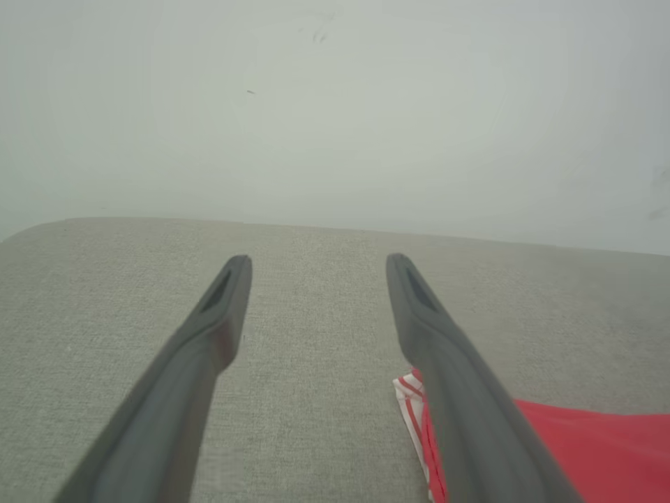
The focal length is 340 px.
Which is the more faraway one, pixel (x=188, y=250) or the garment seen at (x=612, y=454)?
Pixel (x=188, y=250)
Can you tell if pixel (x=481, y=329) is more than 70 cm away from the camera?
Nope
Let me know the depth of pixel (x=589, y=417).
25.3 cm
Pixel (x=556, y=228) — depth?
71.8 cm
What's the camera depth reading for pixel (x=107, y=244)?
40.4 cm
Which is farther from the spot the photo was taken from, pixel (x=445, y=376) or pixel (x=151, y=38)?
Pixel (x=151, y=38)
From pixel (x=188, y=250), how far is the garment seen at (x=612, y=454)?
42.1 cm
